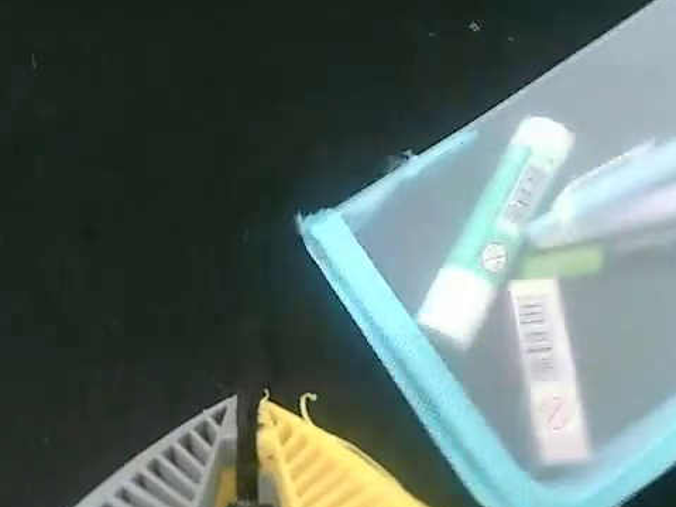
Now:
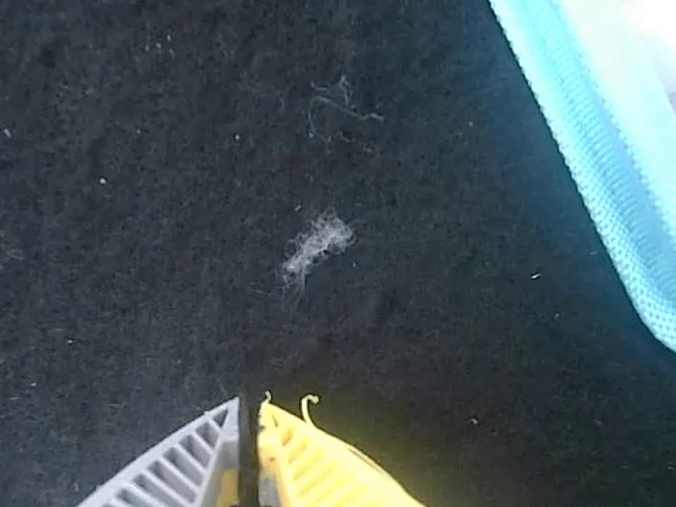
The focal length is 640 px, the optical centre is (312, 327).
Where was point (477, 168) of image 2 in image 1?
[371, 416]
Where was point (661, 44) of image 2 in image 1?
[479, 315]
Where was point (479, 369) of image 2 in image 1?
out of view
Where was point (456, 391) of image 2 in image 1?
out of view
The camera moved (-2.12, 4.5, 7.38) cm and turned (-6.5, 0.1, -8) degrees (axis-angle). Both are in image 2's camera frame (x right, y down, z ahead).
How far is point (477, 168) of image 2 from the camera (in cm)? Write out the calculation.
In image 1: (371, 416)
Lens distortion: small
With the camera's turn undone = (371, 416) rotated by (6.5, -0.1, 8) degrees = (361, 350)
Disparity in y = 350 - 168 = 182 px
Pixels from centre = 350 - 327 = 23 px
Depth = (focal length * move down - pixels from centre * move ahead) / disparity = (640 * 4.5 - 23 * 7.38) / 182 = (2880 - 169.74) / 182 = 2710.26 / 182 = 14.9 cm
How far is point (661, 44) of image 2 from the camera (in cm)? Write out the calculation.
In image 1: (479, 315)
Lens distortion: small
With the camera's turn undone = (479, 315) rotated by (6.5, -0.1, 8) degrees = (484, 266)
Disparity in y = 266 - 44 = 222 px
Pixels from centre = 266 - 327 = -61 px
Depth = (focal length * move down - pixels from centre * move ahead) / disparity = (640 * 4.5 - (-61) * 7.38) / 222 = (2880 - (-450.18)) / 222 = 3330.18 / 222 = 15.0 cm
